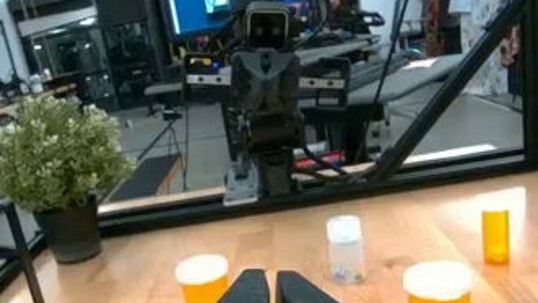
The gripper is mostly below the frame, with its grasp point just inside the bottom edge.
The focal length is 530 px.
How far is it, along the gripper's heading, from the fingertips to the white cap at (439,279) (centimetres)? Reply in plain English.
The white cap at (439,279) is 22.7 centimetres ahead.
The white cap at (439,279), relative to the gripper: left side or right side? Reply in plain English.
From what I can see, right.
